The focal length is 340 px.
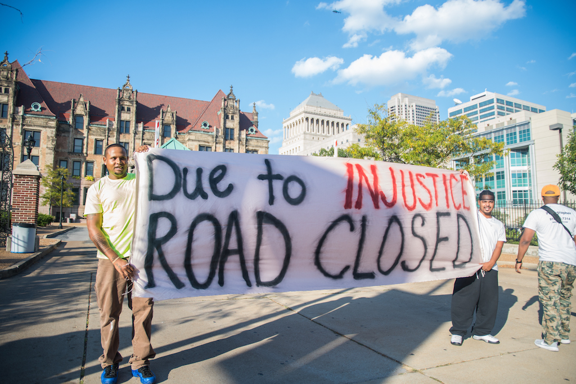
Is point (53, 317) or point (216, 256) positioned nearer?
point (216, 256)

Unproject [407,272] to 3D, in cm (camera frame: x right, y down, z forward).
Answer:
(144, 97, 403)

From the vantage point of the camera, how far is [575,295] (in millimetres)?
6797

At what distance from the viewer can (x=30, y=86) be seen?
142 ft

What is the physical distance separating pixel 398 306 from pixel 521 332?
1.76 meters

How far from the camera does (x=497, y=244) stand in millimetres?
4250

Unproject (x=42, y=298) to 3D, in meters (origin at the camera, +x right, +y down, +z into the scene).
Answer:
(-4.02, 1.74, 5.49)

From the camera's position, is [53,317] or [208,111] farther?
[208,111]

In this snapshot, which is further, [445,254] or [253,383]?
[445,254]

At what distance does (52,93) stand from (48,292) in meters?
50.6

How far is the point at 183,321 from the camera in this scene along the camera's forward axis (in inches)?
184

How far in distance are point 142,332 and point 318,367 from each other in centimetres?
172

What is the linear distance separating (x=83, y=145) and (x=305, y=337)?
48264 mm

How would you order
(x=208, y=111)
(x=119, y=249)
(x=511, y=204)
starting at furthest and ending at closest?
(x=208, y=111) → (x=511, y=204) → (x=119, y=249)

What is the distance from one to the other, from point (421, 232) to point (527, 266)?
871 cm

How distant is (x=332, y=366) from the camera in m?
3.39

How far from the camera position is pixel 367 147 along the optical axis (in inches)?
909

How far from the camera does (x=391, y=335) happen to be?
433cm

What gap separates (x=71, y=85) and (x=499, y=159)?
73.6 m

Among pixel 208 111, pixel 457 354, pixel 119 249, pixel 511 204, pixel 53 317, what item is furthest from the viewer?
pixel 208 111

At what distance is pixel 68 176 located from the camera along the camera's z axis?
137 ft

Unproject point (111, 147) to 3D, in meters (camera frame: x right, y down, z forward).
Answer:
(-1.69, -0.43, 3.20)

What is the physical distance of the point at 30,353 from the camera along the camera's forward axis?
343cm
